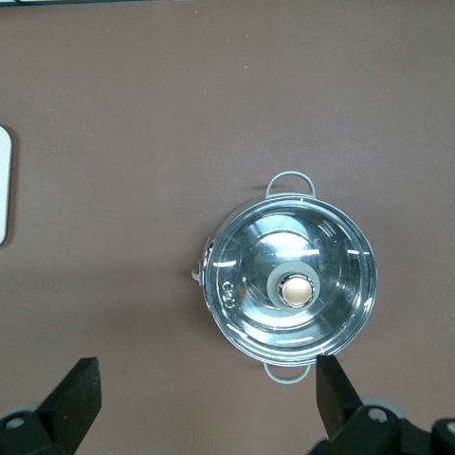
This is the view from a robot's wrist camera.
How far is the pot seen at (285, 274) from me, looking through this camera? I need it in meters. 0.471 meters.
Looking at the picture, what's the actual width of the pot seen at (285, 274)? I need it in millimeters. 250 millimeters.
